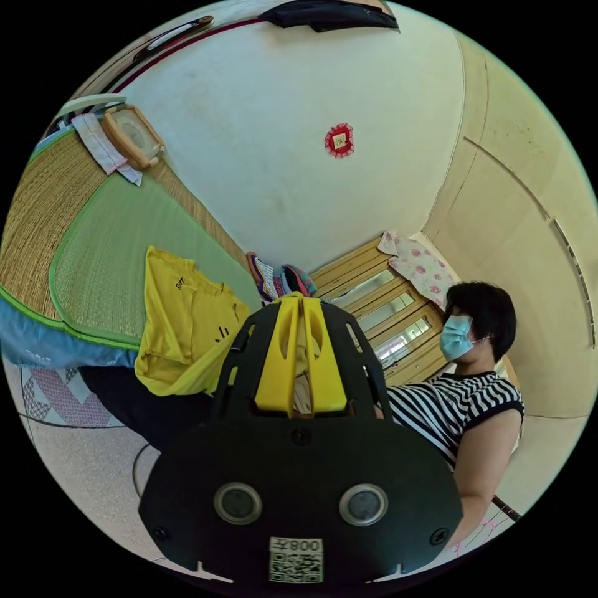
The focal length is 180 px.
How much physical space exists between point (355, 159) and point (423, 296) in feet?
8.005

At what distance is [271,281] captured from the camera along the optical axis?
2356 millimetres

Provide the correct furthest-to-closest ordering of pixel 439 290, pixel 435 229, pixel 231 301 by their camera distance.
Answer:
pixel 435 229 → pixel 439 290 → pixel 231 301

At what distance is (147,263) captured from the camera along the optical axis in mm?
501

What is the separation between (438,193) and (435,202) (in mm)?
289

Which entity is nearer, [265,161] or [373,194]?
[265,161]

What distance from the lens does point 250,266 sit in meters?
2.072

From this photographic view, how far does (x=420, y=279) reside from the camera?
263.1cm

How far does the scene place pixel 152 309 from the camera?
0.462 metres

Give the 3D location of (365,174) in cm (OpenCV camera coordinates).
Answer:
(83.2, -164.4, 177.3)

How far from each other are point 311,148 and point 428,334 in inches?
122.60

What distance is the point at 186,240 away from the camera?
88.8 centimetres

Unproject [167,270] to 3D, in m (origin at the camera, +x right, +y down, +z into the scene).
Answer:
(-0.572, -0.143, 0.615)

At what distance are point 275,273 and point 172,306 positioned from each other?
2.211 metres

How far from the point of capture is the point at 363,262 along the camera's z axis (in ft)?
10.110

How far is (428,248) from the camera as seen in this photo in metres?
3.614

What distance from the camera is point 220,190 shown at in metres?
1.303

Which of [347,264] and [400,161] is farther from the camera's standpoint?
[347,264]

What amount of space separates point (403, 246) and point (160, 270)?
365.4 centimetres

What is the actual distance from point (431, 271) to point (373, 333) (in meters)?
1.610

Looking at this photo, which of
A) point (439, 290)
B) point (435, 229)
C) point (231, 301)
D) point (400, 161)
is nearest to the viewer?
point (231, 301)

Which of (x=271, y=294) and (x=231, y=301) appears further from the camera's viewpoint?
(x=271, y=294)

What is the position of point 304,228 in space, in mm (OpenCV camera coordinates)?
(58, -1028, 2266)
